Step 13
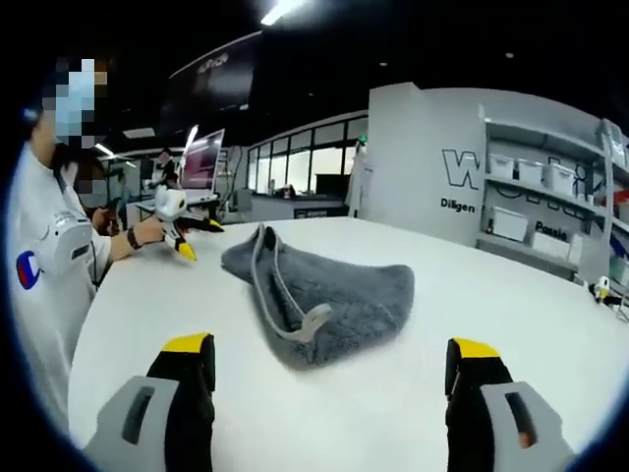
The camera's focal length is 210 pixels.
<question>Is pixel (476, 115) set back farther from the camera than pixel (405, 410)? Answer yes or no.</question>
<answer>yes</answer>
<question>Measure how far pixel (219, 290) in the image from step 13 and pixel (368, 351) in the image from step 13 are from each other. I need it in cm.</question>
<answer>Somewhere around 25.9 cm.</answer>
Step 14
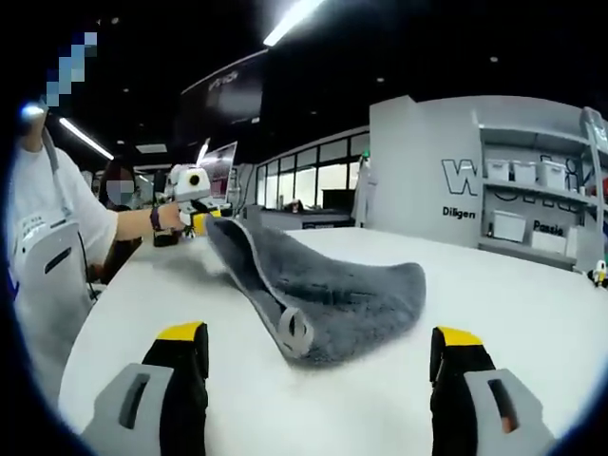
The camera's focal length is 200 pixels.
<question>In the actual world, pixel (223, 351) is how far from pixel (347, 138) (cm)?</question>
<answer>Straight line: 438.0 cm.</answer>
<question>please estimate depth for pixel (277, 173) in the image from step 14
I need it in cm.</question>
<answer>Approximately 565.8 cm.</answer>
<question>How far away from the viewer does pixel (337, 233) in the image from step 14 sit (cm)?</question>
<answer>It's roughly 102.0 cm from the lens.</answer>
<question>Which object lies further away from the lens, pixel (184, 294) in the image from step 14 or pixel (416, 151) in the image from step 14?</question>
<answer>It would be pixel (416, 151) in the image from step 14.</answer>
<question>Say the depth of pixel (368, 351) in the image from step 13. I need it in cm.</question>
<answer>The camera is 21.5 cm from pixel (368, 351) in the image from step 13.</answer>
